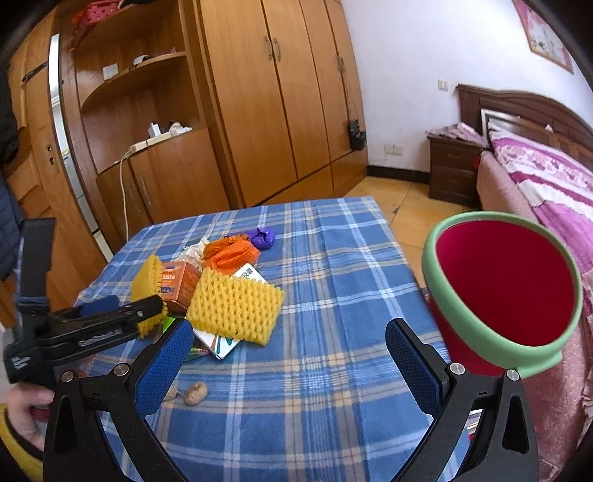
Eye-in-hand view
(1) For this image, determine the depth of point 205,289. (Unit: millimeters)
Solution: 182 mm.
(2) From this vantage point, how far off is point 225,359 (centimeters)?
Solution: 19.1 cm.
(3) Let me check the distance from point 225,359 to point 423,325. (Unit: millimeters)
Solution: 188 mm.
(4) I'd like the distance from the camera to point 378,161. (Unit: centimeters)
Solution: 199.6 cm.
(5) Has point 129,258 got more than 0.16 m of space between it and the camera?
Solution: Yes.
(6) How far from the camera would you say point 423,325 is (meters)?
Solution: 0.181 m.
